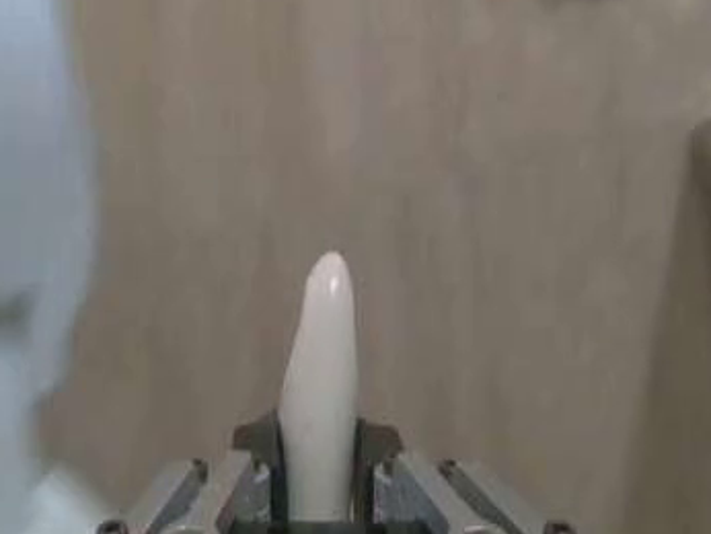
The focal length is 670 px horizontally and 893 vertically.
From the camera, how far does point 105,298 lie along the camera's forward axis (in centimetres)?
67.2

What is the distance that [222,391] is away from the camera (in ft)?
2.11

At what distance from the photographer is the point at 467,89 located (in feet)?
1.88

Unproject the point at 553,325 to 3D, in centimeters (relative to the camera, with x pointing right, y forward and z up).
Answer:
(16.0, 56.6, -3.5)

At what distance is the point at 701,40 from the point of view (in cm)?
52.9

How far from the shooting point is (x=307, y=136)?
0.61 meters

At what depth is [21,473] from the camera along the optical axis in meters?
0.32

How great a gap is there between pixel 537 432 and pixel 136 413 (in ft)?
1.27

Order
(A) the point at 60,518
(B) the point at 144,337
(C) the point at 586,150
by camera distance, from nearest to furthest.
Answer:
(A) the point at 60,518 → (C) the point at 586,150 → (B) the point at 144,337

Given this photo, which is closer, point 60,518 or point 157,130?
point 60,518

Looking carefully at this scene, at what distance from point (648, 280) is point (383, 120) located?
23.5cm

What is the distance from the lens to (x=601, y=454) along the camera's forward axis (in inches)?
22.16

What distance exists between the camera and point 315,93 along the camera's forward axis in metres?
0.60

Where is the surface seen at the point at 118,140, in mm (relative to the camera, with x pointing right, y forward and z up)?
(-244, 658, 97)

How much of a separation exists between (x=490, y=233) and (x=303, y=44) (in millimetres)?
210

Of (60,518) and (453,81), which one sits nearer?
(60,518)

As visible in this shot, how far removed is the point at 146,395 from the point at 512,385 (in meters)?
0.35

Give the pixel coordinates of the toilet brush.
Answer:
(319, 383)
